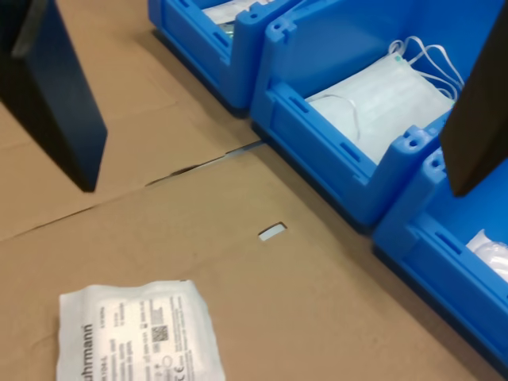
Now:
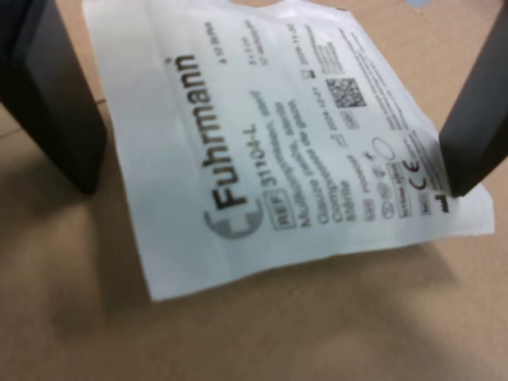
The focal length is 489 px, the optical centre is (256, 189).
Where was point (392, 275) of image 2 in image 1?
out of view
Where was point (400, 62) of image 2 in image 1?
[232, 281]
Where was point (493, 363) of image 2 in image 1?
out of view
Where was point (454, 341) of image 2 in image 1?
out of view
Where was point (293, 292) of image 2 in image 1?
out of view
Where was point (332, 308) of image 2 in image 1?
out of view
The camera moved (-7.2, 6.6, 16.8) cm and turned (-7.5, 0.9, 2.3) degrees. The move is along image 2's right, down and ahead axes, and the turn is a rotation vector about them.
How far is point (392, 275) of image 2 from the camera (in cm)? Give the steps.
In image 1: out of view, so can't triangulate
Depth ~ 12.4 cm
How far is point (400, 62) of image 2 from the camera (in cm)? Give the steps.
In image 1: (232, 281)
Lens distortion: small
Corrected for the turn = (232, 281) rotated by (7.5, -0.9, -2.3) degrees = (227, 217)
Parallax in x = 227 - 400 = -173 px
Pixels from centre = 227 - 256 = -29 px
Depth = (focal length * move right - pixels from centre * move ahead) / parallax = (489 * (-7.2) - (-29) * 16.8) / (-173) = (-3520.8 - (-487.2)) / (-173) = -3033.6 / (-173) = 17.5 cm
